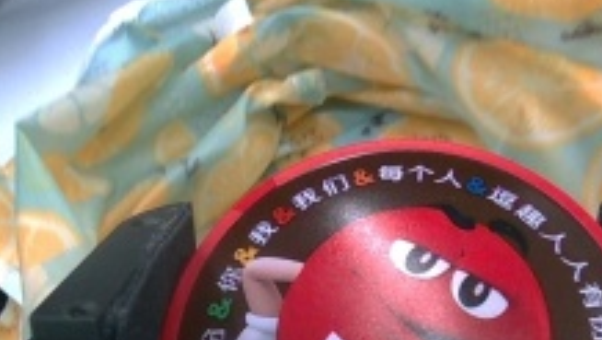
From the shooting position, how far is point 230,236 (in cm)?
8.9

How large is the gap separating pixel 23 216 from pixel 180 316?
0.09 metres

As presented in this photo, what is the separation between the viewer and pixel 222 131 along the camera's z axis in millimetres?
202

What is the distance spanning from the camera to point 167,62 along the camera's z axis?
0.21m

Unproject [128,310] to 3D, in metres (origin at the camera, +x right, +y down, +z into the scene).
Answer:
(-0.020, 0.017, 0.072)

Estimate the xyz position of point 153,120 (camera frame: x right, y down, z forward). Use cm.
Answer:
(-5.0, -1.6, 21.4)

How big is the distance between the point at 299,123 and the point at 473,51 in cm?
8.1

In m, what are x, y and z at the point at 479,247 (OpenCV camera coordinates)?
(0.026, 0.011, 0.083)

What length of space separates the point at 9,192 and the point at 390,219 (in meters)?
0.18

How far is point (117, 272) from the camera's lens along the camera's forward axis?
0.256 feet

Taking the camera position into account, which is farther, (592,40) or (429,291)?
(592,40)

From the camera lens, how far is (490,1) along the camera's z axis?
17.1 centimetres

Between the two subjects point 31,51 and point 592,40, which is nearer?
point 592,40

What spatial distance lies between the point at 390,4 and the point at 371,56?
0.02 meters

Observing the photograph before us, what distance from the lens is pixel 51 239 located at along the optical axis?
15.1 centimetres

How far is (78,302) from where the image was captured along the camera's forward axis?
71 mm

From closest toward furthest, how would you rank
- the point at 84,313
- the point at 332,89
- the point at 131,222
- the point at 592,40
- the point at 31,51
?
1. the point at 84,313
2. the point at 131,222
3. the point at 592,40
4. the point at 332,89
5. the point at 31,51

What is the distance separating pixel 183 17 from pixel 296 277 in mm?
178

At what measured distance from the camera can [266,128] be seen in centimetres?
22.7

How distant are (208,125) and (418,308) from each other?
15.2 cm

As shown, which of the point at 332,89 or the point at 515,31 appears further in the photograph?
the point at 332,89

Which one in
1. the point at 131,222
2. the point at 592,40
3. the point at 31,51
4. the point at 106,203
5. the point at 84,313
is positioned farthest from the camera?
the point at 31,51

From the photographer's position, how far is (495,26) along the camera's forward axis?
180 millimetres
